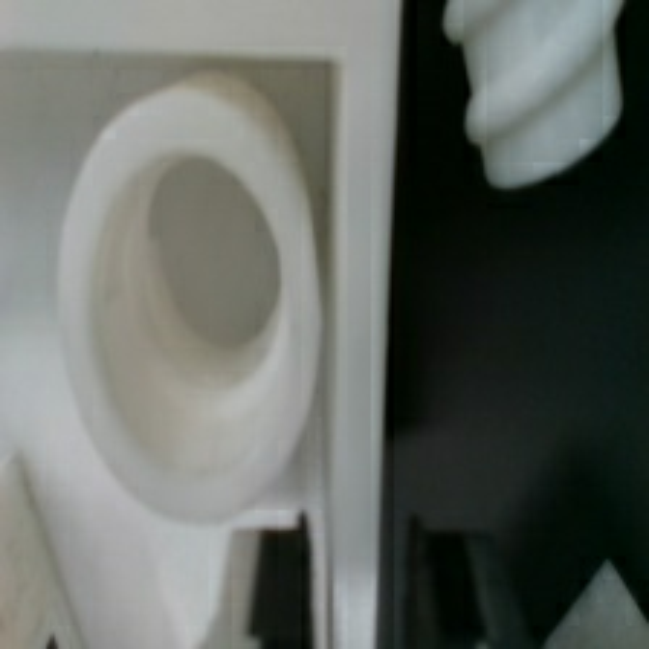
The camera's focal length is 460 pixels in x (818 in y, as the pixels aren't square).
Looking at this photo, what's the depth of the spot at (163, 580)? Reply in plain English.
The depth is 8.7 cm.
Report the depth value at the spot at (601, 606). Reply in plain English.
Roughly 10.3 cm.
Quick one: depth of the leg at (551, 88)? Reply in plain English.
6.3 cm, roughly.
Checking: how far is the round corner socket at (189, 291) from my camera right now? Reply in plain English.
Roughly 8.2 cm from the viewpoint.
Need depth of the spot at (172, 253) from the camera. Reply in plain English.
8.1 cm from the camera.
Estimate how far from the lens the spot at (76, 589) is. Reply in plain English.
Depth: 9.5 cm.
